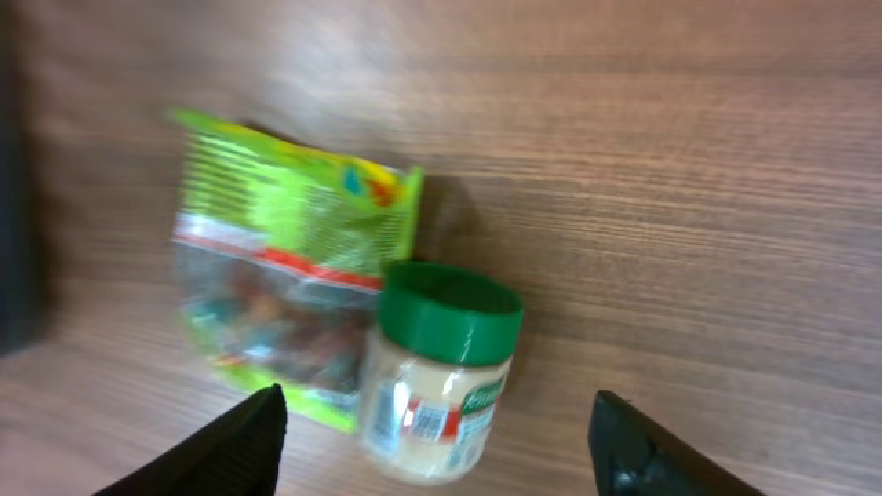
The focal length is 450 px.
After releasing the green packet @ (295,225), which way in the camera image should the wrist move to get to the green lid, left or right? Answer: right
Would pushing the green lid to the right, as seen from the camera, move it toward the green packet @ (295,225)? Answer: no
